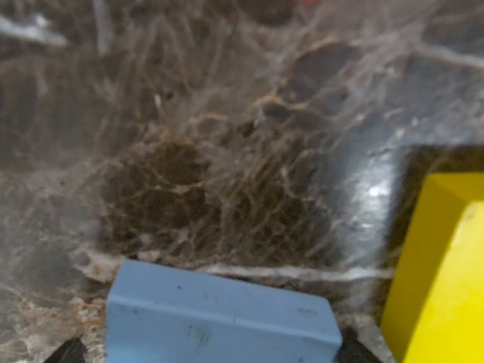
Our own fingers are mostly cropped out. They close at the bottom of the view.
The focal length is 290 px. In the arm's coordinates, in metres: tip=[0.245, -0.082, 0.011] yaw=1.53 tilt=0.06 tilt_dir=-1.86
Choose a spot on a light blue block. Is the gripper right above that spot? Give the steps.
Light blue block: at (199, 330)
Where the gripper would land: (212, 355)
Gap right in the picture ≈ -0.002 m
Gap up in the picture ≈ 0.026 m
Picture right, in the arm's axes = (cos(yaw), sin(yaw)) = (cos(1.53), sin(1.53)) = (0.041, 0.999)
Picture up, in the arm's axes = (-sin(yaw), cos(yaw)) = (-0.999, 0.041)
Move = gap right × picture right + gap up × picture up = -0.002 × (0.041, 0.999) + 0.026 × (-0.999, 0.041) = (-0.026, -0.001) m
Target = tip + move = (0.245, -0.082) + (-0.026, -0.001) = (0.219, -0.083) m
Distance to move = √((-0.026)² + (-0.001)²) = 0.026 m
Lined up (within 0.02 m)? 0.026 ≥ 0.02, so no
